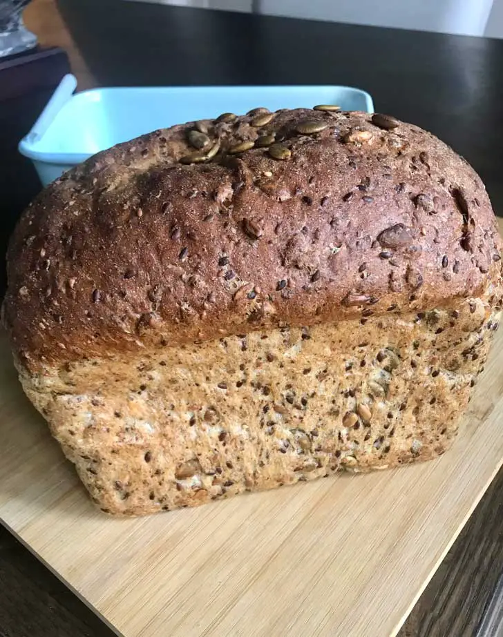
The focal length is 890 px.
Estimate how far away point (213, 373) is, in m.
0.406
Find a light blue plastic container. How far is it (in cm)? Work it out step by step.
Position in the image: (154, 111)
Edges: (21, 141), (364, 92)
Apparent span = sqrt((364 - 21)^2 + (141 - 92)^2) = 346 px
Real span: about 22.0 cm
Distance from the camera = focal length * real span / apparent span = 890 * 22.0 / 346 = 56.6 cm
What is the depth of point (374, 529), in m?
0.430
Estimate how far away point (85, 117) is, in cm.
56.3
